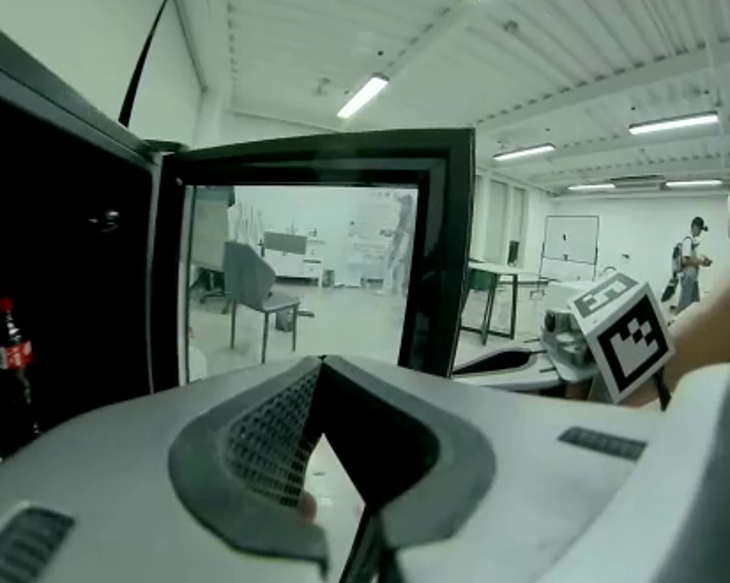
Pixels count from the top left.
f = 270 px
Straight-line distance, the surface at <306, 23> to the surface at <502, 82>: 7.6ft.
From where the picture was taken, the surface at <502, 82> is about 7.9ft away.
Of the surface at <235, 398> and the surface at <306, 23>, the one with the larger depth is the surface at <306, 23>.
